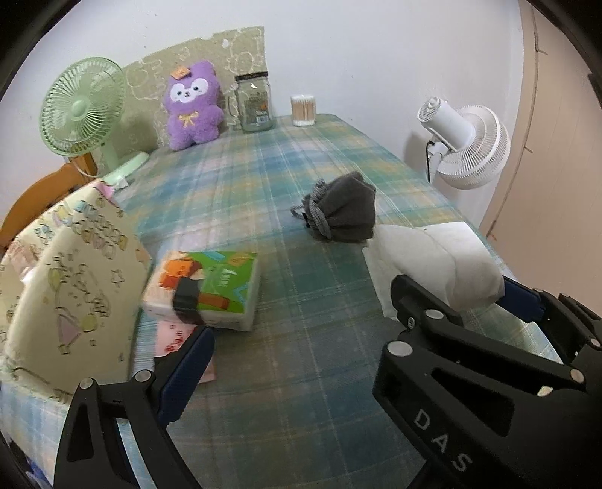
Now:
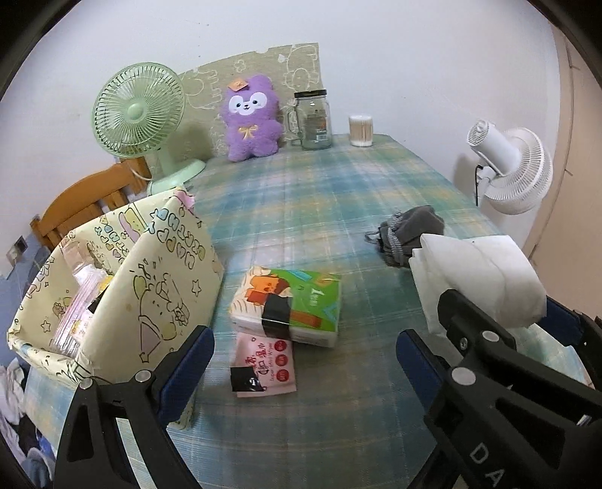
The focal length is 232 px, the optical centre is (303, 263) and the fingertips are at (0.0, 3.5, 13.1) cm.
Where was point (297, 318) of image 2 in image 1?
[205, 300]
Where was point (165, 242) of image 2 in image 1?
[81, 234]
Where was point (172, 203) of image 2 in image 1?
[90, 195]
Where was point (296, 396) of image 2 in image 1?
[216, 385]
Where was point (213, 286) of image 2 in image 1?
[138, 275]
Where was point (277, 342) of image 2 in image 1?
[195, 328]
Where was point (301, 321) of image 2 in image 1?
[210, 303]
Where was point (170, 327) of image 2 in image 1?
[90, 318]
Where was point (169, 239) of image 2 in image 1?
[85, 230]
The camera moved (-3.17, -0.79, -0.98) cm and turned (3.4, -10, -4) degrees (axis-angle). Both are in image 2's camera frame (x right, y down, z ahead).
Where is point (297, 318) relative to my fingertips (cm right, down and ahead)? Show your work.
Match in image 1: (205, 300)
Lens distortion: too large to triangulate
Estimated depth: about 14.0 cm
Right of the camera = (x - centre x) * depth / focal length = (297 - 303) * 14.0 / 232 = -0.4 cm
Down from the camera = (y - centre y) * depth / focal length = (318 - 263) * 14.0 / 232 = 3.3 cm
Offset = (right, down, depth) - fingertips = (-0.4, 3.3, 14.0) - (0.0, 3.5, 13.1) = (-0.4, -0.2, 0.9) cm
Between the fingers? maybe
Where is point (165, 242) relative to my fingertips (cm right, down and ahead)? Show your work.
Match in image 1: (81, 234)
Lens distortion: too large to triangulate
Estimated depth: about 12.6 cm
Right of the camera: about -8.6 cm
Down from the camera: about -1.3 cm
Offset = (right, down, depth) - fingertips = (-8.6, -1.3, 12.6) - (0.0, 3.5, 13.1) = (-8.6, -4.8, -0.5) cm
Between the fingers? no
